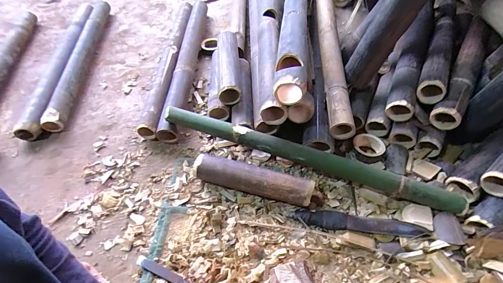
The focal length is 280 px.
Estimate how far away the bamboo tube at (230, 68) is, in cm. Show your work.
Opposite edges: (228, 30), (230, 105)
Actual size: about 20.7 cm
Apparent size = sqrt((230 - 228)^2 + (105 - 30)^2) = 75 px
Distance = focal length * actual size / apparent size = 280 * 20.7 / 75 = 77.3 cm
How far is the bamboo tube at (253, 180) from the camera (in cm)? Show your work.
Opposite edges: (193, 164), (312, 194)
Actual size: about 27.3 cm
Apparent size = sqrt((312 - 193)^2 + (194 - 164)^2) = 123 px
Distance = focal length * actual size / apparent size = 280 * 27.3 / 123 = 62.1 cm
